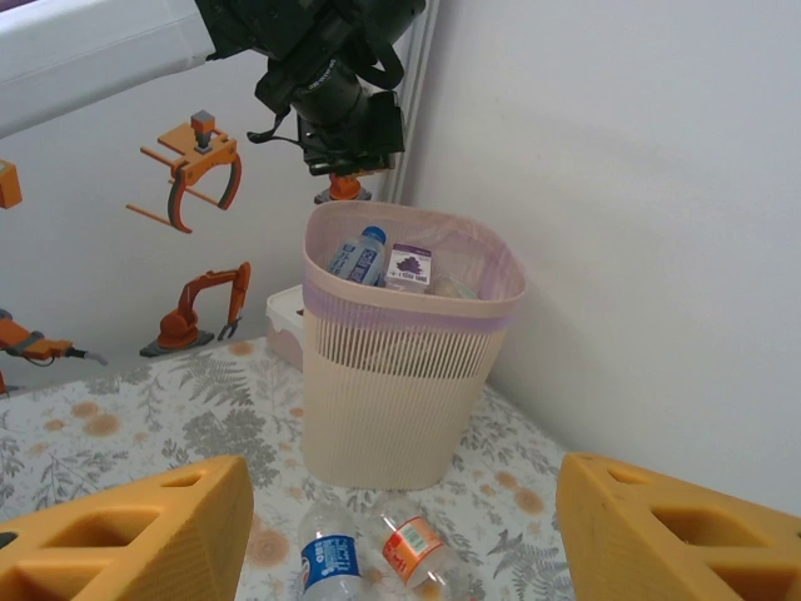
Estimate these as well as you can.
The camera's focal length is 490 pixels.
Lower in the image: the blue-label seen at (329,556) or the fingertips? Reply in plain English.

In the image, the blue-label seen at (329,556) appears lower than the fingertips.

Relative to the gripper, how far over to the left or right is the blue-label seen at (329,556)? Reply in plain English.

The left/right gap between the gripper fingers and the blue-label seen at (329,556) measures 7.1 centimeters to the left.

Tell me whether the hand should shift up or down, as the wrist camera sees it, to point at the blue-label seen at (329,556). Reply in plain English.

Per the wrist feed, pointing the jaws at the blue-label seen at (329,556) needs a move down.

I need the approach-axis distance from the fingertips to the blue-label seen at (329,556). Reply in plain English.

Projected onto the approach axis, the distance from the fingertips to the blue-label seen at (329,556) comes to 25.0 centimeters.

